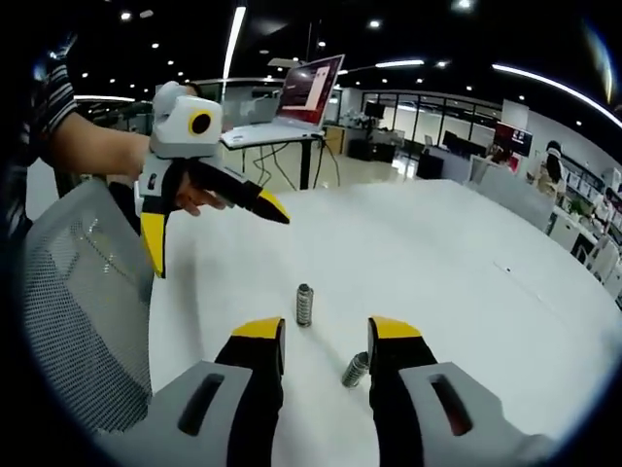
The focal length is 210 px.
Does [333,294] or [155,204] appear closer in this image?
[155,204]

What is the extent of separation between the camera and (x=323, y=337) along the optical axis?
197mm

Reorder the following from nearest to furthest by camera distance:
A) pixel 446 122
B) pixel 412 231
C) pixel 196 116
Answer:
pixel 196 116 < pixel 412 231 < pixel 446 122

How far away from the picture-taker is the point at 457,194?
703 mm

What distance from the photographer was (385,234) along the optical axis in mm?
386

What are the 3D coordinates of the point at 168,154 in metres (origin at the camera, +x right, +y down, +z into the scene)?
(-0.126, -0.066, 0.131)

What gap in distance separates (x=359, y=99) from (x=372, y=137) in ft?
5.03

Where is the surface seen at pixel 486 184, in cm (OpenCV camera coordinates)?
(90.6, -25.8, 81.4)

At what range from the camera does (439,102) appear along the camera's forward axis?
144.03 inches

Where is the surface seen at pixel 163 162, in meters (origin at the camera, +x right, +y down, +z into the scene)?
(-0.137, -0.062, 0.138)

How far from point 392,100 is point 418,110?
33.25 inches

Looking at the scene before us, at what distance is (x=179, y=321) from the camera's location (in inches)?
7.29

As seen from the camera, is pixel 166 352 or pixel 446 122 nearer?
pixel 166 352

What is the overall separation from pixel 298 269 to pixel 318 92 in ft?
1.60

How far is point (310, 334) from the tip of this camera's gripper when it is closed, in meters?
0.09

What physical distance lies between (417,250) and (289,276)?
23.3 cm

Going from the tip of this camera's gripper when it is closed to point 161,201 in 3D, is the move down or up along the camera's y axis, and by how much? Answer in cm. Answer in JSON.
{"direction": "up", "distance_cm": 8.7}

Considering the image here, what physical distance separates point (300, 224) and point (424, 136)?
195.89 inches

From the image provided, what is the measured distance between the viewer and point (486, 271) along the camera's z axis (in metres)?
0.29

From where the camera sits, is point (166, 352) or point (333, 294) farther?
point (333, 294)

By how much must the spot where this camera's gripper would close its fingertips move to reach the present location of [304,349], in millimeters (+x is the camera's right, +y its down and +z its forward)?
(-17, 55, 57)

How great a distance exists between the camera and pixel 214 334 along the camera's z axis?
18.3 cm

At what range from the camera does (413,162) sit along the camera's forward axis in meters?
4.31

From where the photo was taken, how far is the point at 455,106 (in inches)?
134.55

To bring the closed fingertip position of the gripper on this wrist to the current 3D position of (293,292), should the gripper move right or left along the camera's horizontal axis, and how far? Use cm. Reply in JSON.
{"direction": "left", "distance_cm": 3.4}

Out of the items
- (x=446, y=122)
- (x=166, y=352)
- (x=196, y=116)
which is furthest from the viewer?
(x=446, y=122)

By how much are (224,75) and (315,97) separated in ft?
17.63
